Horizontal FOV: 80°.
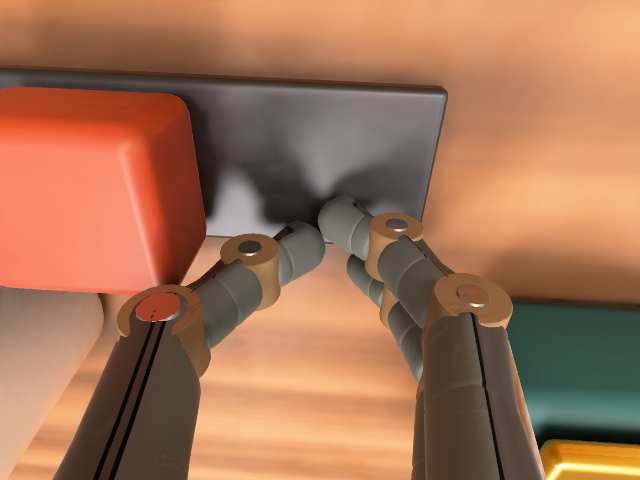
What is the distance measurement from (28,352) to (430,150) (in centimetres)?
13.2

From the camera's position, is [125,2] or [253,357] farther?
[253,357]

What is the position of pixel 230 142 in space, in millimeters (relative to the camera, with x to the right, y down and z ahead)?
(-25, -27, 108)

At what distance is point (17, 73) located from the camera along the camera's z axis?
10.0cm

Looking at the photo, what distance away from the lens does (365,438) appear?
0.201m

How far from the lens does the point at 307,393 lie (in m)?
0.182

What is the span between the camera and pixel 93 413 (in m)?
0.061

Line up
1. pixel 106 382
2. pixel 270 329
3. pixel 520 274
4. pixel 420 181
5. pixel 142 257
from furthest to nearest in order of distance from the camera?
pixel 270 329
pixel 520 274
pixel 420 181
pixel 142 257
pixel 106 382

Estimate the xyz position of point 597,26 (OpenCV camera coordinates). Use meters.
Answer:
(0.068, -0.052, 0.094)

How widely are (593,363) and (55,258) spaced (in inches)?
5.88

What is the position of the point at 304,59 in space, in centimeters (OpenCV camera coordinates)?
(-0.4, -4.8, 10.1)

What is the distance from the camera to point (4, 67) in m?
0.101

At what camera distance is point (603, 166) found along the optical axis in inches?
4.47

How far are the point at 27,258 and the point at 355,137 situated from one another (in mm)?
86

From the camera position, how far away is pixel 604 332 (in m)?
0.125

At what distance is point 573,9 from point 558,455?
109 millimetres

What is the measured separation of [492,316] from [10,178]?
0.324 ft

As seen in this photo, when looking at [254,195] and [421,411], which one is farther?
[254,195]

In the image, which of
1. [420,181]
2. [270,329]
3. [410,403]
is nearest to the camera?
[420,181]

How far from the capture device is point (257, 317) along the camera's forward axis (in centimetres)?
15.5

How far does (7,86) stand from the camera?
0.335 feet

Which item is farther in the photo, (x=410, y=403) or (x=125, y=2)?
(x=410, y=403)

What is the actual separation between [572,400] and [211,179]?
11.9cm
